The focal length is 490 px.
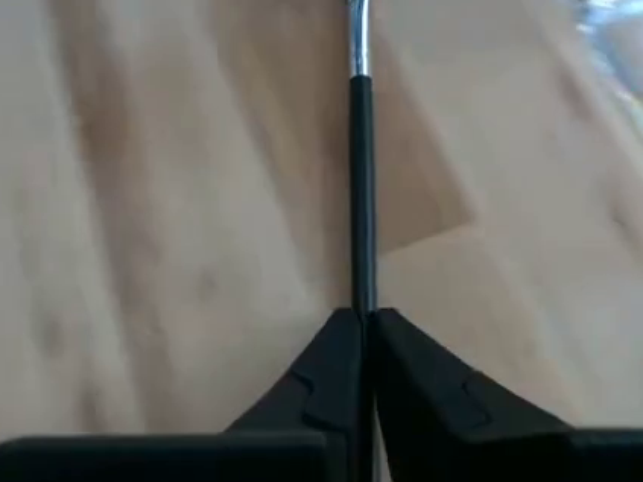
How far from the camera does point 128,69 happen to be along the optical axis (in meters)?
0.114

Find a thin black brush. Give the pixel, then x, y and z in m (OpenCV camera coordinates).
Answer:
(359, 151), at (0.008, -0.019, 0.103)

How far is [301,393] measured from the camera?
6.7 cm

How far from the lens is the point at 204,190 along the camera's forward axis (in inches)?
4.14

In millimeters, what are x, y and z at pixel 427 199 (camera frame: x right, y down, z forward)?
(22, -9, 104)

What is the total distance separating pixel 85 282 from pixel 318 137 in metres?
0.057

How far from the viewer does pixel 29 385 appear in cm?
9.5

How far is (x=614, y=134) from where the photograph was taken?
0.107m

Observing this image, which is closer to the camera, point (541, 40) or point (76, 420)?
point (76, 420)

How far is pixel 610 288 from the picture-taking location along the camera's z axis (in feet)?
0.321

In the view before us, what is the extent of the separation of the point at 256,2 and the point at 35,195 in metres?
0.067

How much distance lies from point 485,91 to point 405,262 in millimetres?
44

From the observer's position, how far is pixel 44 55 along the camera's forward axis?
0.115 metres

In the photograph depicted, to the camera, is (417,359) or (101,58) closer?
(417,359)

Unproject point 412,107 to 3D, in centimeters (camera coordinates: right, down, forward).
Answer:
(2.0, -3.0, 11.0)

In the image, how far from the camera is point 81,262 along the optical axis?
10.2 cm

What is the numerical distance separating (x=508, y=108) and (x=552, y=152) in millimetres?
14
